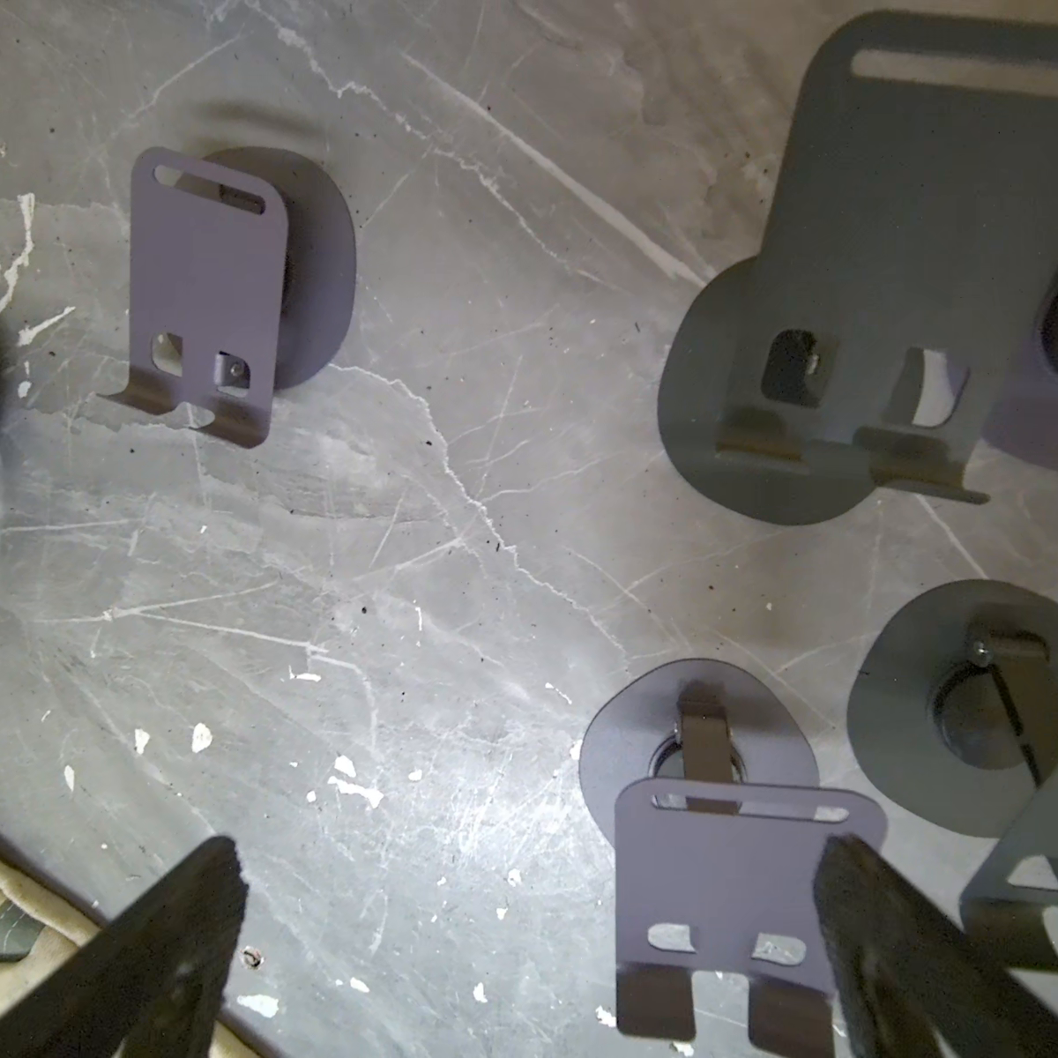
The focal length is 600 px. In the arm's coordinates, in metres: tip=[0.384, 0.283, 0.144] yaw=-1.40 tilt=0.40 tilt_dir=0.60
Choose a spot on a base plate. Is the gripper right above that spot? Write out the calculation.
Base plate: pixel (968, 799)
Where the gripper would land: (584, 639)
Error right in the image: about 0.137 m
Error up in the image: about -0.047 m
Image right, in the arm's axes = (cos(yaw), sin(yaw)) = (cos(-1.40), sin(-1.40)) = (0.170, -0.985)
Image up, in the arm's axes = (-sin(yaw), cos(yaw)) = (0.985, 0.170)
Move = error right * image right + error up * image up = 0.137 * (0.170, -0.985) + (-0.047) * (0.985, 0.170) = (-0.023, -0.143) m
Goal = tip + move = (0.384, 0.283) + (-0.023, -0.143) = (0.361, 0.140) m
Length of the move = sqrt((-0.023)^2 + (-0.143)^2) = 0.145 m
Lined up (within 0.02 m)? 0.145 >= 0.02, so no
